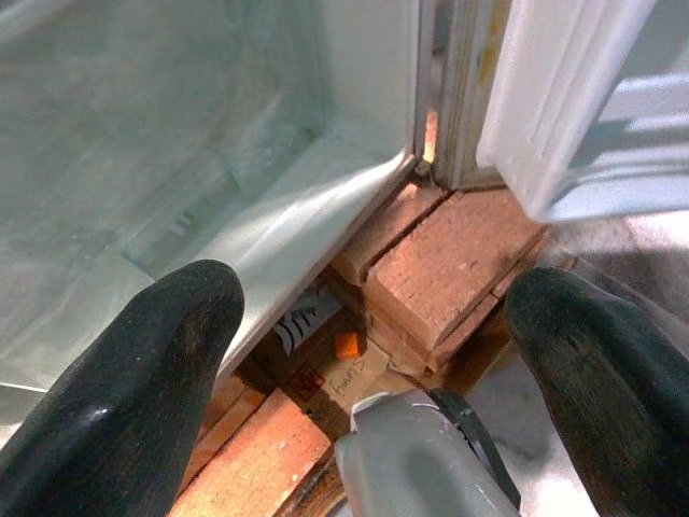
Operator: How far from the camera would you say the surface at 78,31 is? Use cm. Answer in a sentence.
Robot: I'd say 23.0 cm.
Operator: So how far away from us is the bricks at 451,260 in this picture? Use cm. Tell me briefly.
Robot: 45.0 cm, roughly.
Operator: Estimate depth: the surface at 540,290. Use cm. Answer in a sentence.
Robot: The camera is 8.9 cm from the surface at 540,290.
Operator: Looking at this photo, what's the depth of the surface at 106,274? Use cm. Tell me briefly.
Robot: About 34.2 cm.
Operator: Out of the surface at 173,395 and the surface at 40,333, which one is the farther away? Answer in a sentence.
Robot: It's the surface at 40,333.
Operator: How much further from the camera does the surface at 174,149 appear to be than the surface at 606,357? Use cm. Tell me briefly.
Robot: Looks like 26.2 cm.
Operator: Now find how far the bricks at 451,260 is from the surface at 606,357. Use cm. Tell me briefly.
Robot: Around 38.8 cm, point to point.
